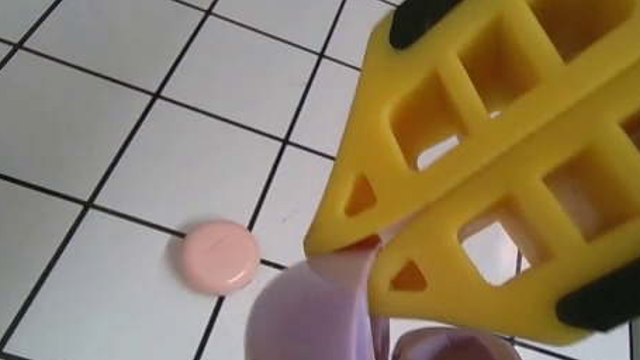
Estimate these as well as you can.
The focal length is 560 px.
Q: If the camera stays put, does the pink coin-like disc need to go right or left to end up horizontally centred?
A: Right.
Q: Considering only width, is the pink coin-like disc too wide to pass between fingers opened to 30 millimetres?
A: Yes.
